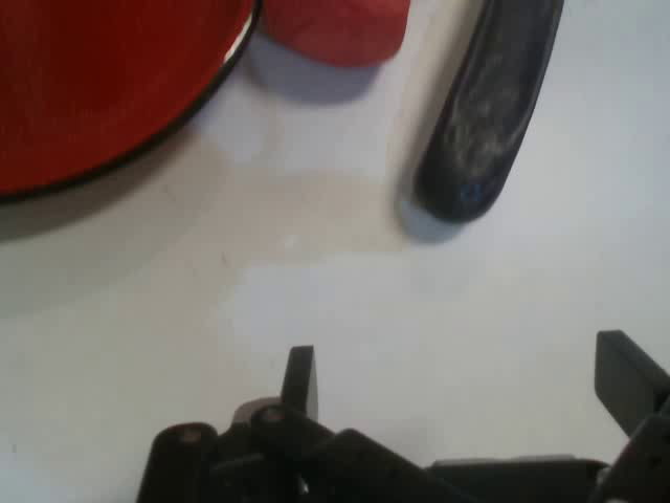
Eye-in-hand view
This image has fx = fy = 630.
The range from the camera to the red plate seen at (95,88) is 27.3 cm.
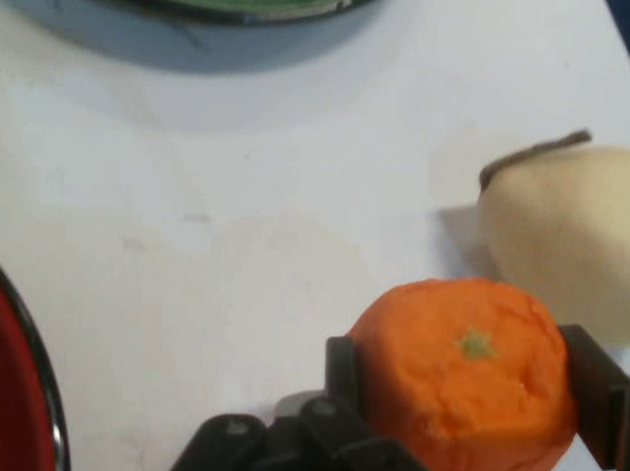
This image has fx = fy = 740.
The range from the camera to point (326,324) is 27.9 cm.
